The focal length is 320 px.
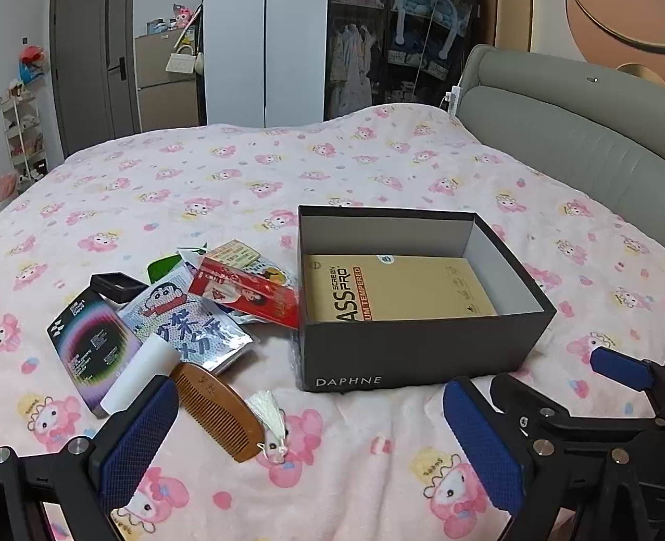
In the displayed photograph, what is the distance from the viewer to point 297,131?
109.0cm

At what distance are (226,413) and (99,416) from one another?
15.4cm

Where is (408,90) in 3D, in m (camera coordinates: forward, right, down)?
(1.953, 0.548, -1.263)

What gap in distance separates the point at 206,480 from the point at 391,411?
0.202 metres

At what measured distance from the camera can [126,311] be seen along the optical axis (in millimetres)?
362

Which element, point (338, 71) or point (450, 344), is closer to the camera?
point (450, 344)

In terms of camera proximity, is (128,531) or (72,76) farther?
(72,76)

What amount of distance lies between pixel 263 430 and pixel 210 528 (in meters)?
0.116

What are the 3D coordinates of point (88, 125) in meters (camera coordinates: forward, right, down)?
(1.981, -2.089, -1.322)

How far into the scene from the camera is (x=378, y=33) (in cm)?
171.6

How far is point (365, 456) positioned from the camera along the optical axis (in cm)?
26.9

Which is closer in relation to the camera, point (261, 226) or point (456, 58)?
point (261, 226)

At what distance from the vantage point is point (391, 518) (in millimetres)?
216

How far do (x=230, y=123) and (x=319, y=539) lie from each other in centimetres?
218.5

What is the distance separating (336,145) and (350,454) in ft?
3.275

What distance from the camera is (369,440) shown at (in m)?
0.283

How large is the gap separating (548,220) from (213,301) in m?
0.722

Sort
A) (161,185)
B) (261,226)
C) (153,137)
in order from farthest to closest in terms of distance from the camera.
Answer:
(153,137)
(161,185)
(261,226)

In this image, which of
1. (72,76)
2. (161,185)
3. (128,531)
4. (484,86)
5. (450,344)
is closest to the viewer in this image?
(128,531)

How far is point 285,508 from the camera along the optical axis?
0.224 metres

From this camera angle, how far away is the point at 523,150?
3.126 feet

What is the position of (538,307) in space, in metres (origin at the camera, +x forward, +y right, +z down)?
(0.350, 0.267, 0.043)

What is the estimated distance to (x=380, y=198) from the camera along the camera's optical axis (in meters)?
0.744
